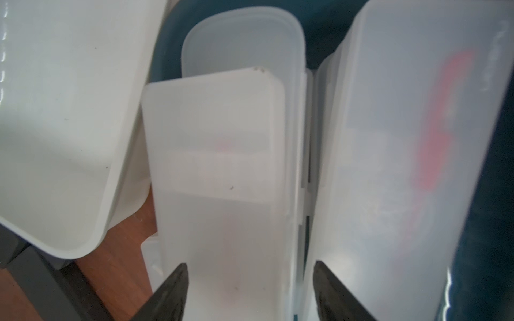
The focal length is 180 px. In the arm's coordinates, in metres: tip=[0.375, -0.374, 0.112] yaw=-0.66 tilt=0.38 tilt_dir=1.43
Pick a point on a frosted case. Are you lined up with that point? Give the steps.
Frosted case: at (222, 181)
Going straight down, the gripper lands at: (260, 240)
Offset right in the picture ≈ -0.016 m
Offset up in the picture ≈ 0.043 m
Picture right, in the arm's axes = (cos(yaw), sin(yaw)) = (cos(-0.66), sin(-0.66)) = (0.790, -0.613)
Picture up, in the arm's axes = (-sin(yaw), cos(yaw)) = (0.613, 0.790)
Move = offset right * picture right + offset up * picture up = -0.016 * (0.790, -0.613) + 0.043 * (0.613, 0.790) = (0.014, 0.044) m
Target = tip + move = (0.375, -0.374) + (0.014, 0.044) = (0.389, -0.330) m
Distance to move = sqrt(0.014^2 + 0.044^2) = 0.046 m
Lined up (within 0.02 m)? 0.046 >= 0.02, so no
